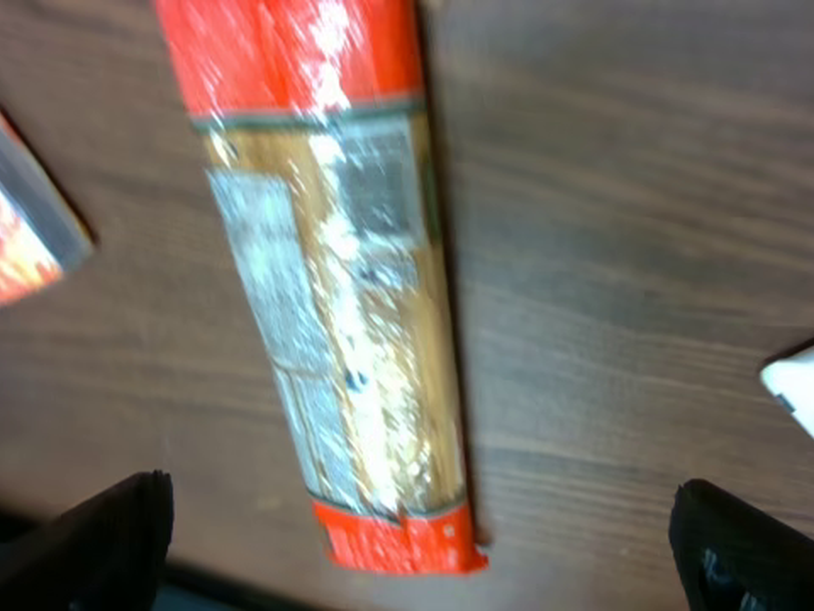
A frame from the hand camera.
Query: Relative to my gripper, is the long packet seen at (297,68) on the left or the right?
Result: left
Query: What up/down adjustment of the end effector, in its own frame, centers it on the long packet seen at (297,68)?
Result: up 6.7cm
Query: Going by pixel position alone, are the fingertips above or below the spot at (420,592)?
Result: above
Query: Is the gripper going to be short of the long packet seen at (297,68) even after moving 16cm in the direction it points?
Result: no
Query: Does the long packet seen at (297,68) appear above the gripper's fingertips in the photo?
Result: yes
